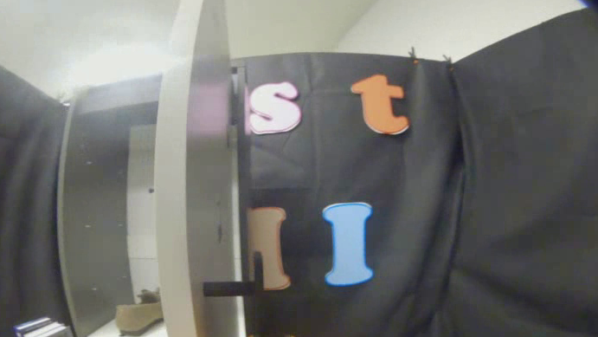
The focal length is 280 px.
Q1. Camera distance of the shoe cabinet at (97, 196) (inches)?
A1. around 21.2 inches

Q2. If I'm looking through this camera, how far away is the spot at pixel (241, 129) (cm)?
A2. around 51.0 centimeters

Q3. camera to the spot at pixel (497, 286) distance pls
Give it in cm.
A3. around 65.7 centimeters

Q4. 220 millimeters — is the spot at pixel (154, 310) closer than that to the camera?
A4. no

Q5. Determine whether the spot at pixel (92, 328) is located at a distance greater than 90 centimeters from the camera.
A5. no

